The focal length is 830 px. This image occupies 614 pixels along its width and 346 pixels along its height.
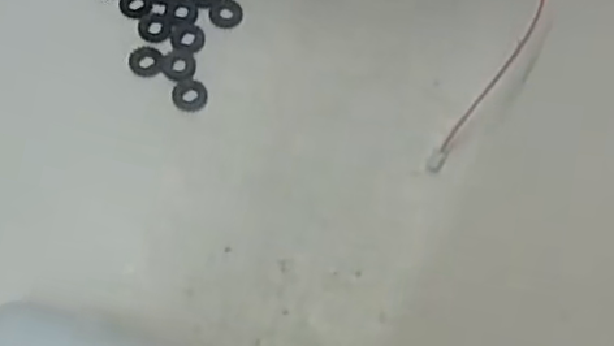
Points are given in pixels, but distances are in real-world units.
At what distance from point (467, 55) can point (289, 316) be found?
98 mm

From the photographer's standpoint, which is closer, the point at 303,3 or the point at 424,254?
the point at 424,254

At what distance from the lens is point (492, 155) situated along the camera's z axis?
0.824 feet

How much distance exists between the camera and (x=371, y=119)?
253mm

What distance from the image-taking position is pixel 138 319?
8.87 inches

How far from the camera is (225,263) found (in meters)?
0.23

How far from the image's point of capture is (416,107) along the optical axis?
0.26 metres

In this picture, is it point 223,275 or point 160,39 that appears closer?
point 223,275

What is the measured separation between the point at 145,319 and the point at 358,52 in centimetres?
10.4

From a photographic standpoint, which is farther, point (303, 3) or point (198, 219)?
point (303, 3)

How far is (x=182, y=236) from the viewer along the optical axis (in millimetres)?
236

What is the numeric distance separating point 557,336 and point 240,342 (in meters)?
0.08

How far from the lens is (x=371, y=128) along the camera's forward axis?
252mm

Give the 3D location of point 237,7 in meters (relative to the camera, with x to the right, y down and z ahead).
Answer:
(-0.022, -0.053, 0.264)

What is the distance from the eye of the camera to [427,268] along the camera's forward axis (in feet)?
0.78

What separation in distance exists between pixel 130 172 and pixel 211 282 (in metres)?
0.04

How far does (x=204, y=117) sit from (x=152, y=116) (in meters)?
0.02

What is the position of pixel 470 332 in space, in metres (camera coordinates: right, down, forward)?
(0.042, 0.042, 0.233)

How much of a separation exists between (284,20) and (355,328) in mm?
97

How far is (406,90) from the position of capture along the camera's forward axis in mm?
258

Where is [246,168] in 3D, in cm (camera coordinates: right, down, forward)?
(-1.8, -0.1, 24.5)
